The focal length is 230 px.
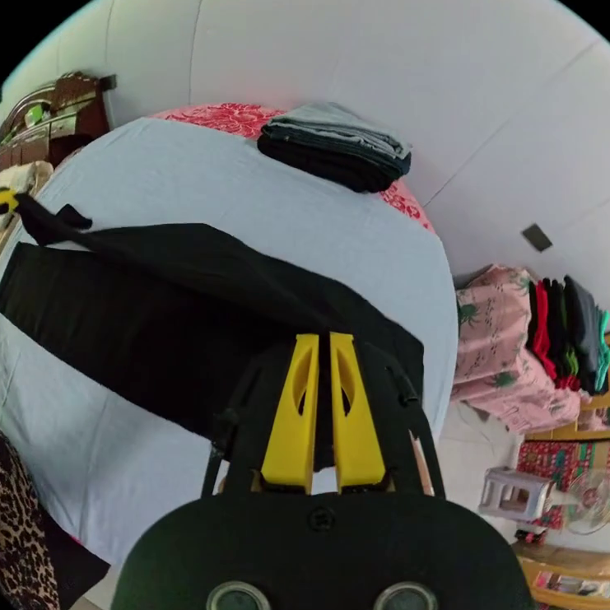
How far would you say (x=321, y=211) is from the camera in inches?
24.02

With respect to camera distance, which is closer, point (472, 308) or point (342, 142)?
point (342, 142)

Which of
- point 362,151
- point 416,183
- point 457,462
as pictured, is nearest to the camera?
point 362,151

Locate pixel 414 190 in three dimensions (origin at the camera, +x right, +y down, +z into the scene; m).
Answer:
(0.484, -0.543, 0.928)

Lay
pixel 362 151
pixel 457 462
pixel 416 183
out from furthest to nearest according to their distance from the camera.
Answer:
pixel 457 462 > pixel 416 183 > pixel 362 151

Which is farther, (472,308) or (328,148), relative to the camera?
(472,308)

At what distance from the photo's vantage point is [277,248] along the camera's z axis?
0.533 m

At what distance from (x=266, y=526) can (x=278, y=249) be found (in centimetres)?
52.8

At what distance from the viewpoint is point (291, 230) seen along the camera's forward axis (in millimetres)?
561

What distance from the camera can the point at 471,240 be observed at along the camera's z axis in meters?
1.020

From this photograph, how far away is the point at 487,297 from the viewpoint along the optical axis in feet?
3.360

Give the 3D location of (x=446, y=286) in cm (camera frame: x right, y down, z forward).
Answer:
(41.9, -6.8, 60.8)

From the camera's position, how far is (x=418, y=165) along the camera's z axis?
2.691 feet

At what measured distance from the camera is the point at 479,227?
93.7 cm

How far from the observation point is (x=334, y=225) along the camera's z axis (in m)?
0.597

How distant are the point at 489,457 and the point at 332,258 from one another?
2258 mm

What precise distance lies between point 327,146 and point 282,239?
286 mm

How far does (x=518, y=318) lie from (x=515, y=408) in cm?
86.0

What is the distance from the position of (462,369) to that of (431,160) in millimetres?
1100

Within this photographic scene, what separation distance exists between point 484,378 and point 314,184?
125.7cm

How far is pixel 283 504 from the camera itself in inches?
1.64

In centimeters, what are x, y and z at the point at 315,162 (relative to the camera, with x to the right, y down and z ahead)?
(2.4, -40.9, 60.1)

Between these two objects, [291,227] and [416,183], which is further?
[416,183]
